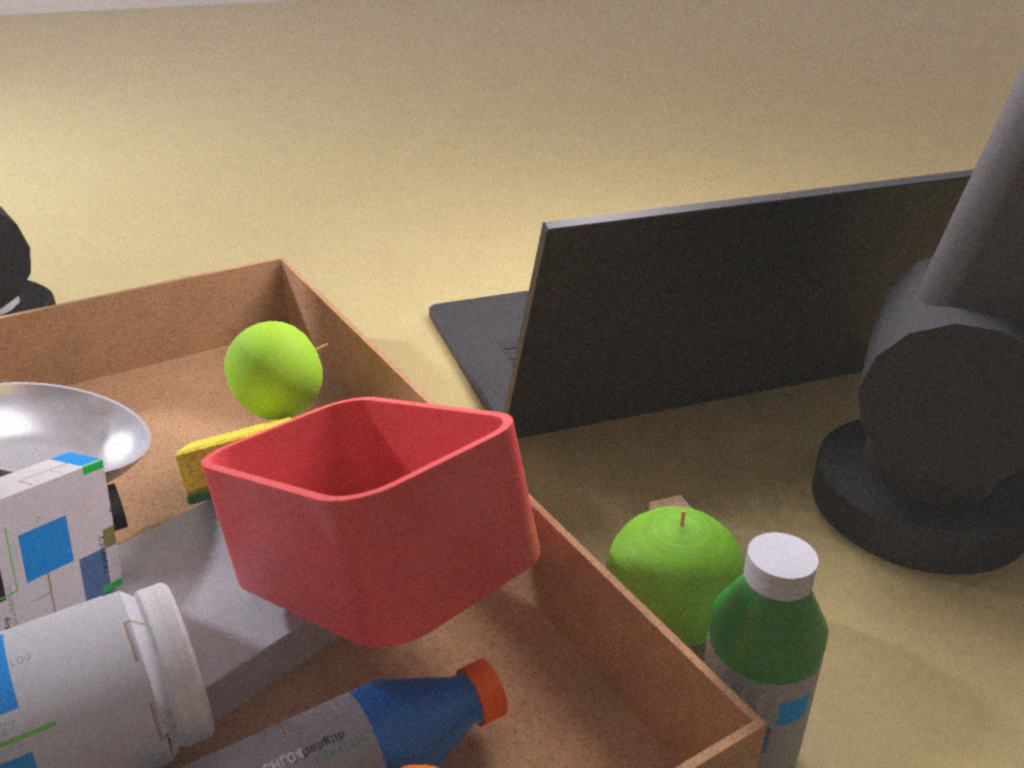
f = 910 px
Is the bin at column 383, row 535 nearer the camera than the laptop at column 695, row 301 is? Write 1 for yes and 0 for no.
1

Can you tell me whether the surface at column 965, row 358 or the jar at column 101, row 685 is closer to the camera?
The jar at column 101, row 685

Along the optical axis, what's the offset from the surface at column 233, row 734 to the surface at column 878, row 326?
11.9 cm

